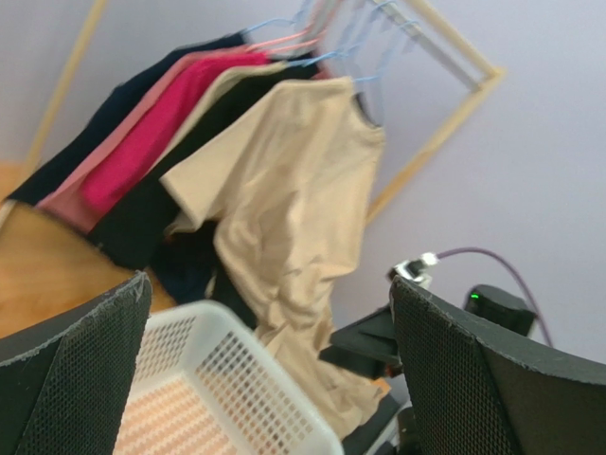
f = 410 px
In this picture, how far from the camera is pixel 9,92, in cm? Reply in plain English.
The depth of pixel 9,92 is 61.6 cm.
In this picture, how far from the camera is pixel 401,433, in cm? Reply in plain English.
The depth of pixel 401,433 is 58.1 cm.
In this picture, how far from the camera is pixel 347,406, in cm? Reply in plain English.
The depth of pixel 347,406 is 71.1 cm.
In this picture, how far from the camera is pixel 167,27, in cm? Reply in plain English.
The depth of pixel 167,27 is 74.8 cm.
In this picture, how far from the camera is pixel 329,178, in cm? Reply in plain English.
The depth of pixel 329,178 is 77.4 cm.
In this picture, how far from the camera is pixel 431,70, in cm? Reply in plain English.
The depth of pixel 431,70 is 85.1 cm.
